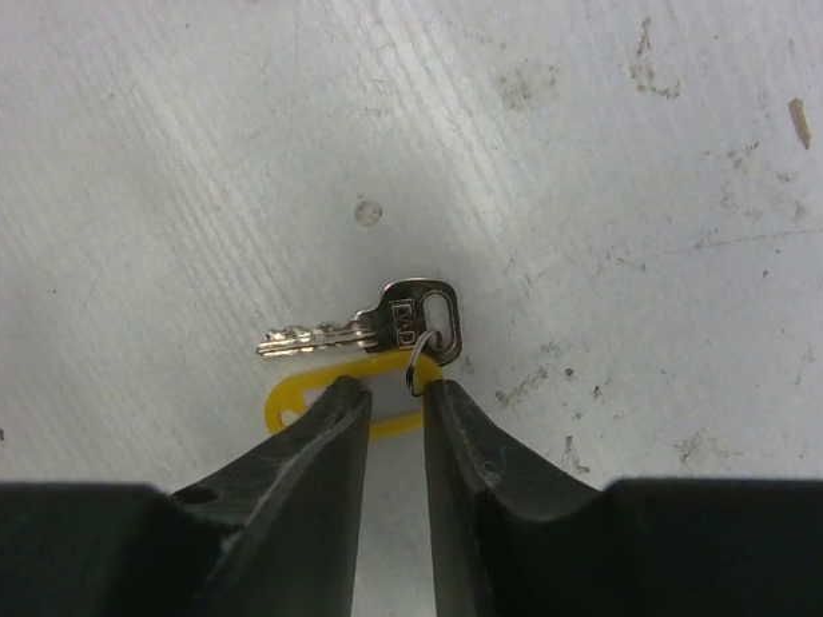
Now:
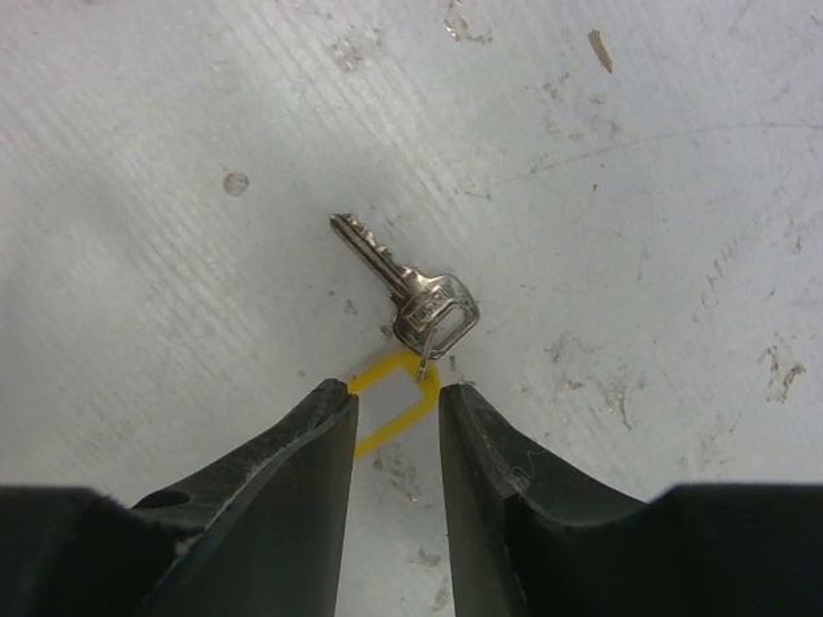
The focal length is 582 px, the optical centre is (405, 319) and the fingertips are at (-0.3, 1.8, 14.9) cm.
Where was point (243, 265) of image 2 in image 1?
[358, 301]
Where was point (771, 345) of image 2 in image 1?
out of view
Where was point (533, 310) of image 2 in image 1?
[670, 400]
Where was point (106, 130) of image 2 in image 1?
[241, 136]
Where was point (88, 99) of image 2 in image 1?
[229, 102]
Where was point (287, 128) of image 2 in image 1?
[435, 161]
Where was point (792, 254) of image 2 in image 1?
out of view
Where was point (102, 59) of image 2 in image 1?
[251, 61]
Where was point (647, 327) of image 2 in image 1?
[796, 439]
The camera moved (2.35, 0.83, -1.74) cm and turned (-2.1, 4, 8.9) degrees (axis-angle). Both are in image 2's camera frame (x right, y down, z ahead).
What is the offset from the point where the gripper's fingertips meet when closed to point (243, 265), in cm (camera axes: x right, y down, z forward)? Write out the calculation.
Same point in image 1: (358, 301)
Lens distortion: small
With the camera's turn undone = (358, 301) rotated by (2.1, -4, -8.9) degrees = (313, 290)
Shift in x = 313 - 243 = 70 px
Pixels from centre = 313 - 405 = -92 px
Depth = (focal length * move right - pixels from centre * move ahead) / shift = (582 * 2.35 - (-92) * (-1.74)) / 70 = (1367.7 - 160.08) / 70 = 1207.62 / 70 = 17.3 cm
Right of the camera = (x - centre x) * depth / focal length = (243 - 405) * 17.3 / 582 = -4.8 cm
Down from the camera = (y - centre y) * depth / focal length = (265 - 319) * 17.3 / 582 = -1.6 cm
Offset = (right, down, depth) - fingertips = (-4.8, -1.6, 17.3) - (-0.3, 1.8, 14.9) = (-4.5, -3.4, 2.4) cm
If I closed now, would that point be between the fingertips? no
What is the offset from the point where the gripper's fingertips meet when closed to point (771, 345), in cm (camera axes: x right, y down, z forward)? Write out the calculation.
Same point in image 1: out of view, so can't triangulate
Depth by eye ~ 19.3 cm
Right of the camera ~ 12.3 cm
Down from the camera ~ 0.9 cm
Offset = (right, down, depth) - fingertips = (12.3, 0.9, 19.3) - (-0.3, 1.8, 14.9) = (12.6, -0.9, 4.4) cm
If I closed now, would that point be between the fingertips? no
